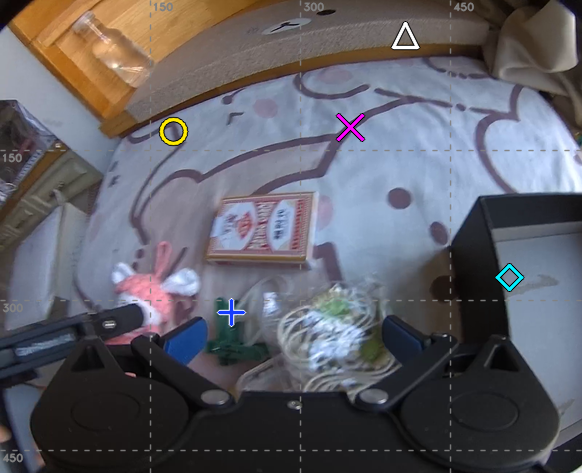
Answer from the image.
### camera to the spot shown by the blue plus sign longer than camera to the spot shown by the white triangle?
No

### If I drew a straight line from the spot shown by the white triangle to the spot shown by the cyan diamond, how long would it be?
305 mm

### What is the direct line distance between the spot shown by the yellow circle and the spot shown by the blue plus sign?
301 mm

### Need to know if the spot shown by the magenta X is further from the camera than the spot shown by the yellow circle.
No

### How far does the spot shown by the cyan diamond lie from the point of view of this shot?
157 mm

